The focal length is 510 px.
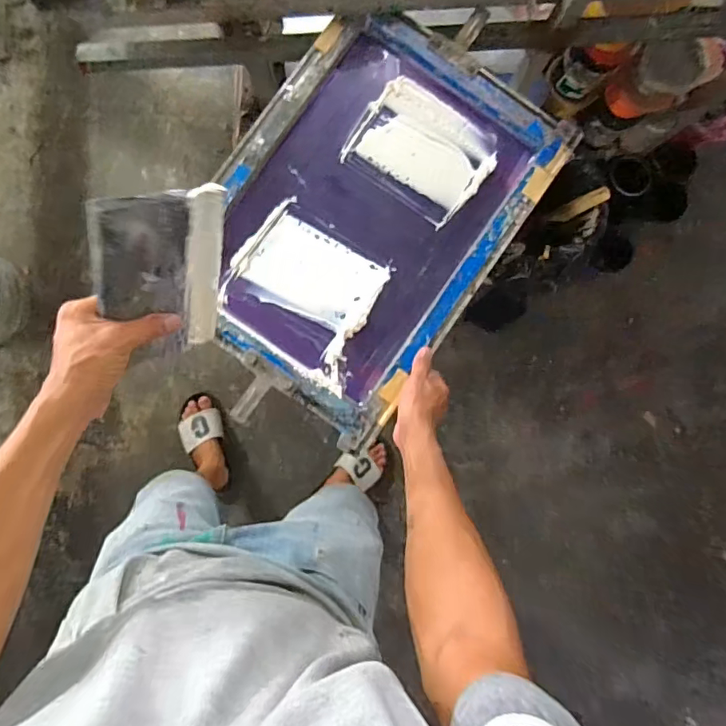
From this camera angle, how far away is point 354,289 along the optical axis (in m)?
0.730

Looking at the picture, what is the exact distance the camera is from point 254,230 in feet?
2.352

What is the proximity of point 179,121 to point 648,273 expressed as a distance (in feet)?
4.451

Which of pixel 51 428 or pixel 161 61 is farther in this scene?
pixel 161 61

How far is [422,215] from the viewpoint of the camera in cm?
72.8

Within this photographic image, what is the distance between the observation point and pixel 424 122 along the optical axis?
71.4cm

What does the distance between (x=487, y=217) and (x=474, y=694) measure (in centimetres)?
56.4

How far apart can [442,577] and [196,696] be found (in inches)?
9.38

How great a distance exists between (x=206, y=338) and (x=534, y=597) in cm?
123.3

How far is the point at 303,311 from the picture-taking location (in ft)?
2.405

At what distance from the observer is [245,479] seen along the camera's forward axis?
138.6cm

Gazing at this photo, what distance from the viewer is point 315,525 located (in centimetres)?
74.2

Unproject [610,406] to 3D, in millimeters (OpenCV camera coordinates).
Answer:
(674, 108, 1418)

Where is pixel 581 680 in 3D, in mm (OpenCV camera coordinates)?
(544, 775, 1386)

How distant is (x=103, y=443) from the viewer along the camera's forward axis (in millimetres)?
1364

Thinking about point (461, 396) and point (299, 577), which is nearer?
point (299, 577)

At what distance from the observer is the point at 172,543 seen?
630 mm

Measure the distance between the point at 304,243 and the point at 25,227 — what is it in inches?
42.77

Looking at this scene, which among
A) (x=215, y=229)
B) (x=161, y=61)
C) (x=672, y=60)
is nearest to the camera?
(x=215, y=229)

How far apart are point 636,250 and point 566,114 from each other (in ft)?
1.366

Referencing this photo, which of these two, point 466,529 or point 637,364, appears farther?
point 637,364

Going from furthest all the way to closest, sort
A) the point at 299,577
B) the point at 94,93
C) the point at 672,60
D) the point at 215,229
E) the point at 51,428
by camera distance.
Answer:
the point at 94,93 > the point at 672,60 > the point at 299,577 > the point at 215,229 > the point at 51,428

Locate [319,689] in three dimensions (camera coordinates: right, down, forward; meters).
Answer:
(-0.025, 0.180, 0.311)
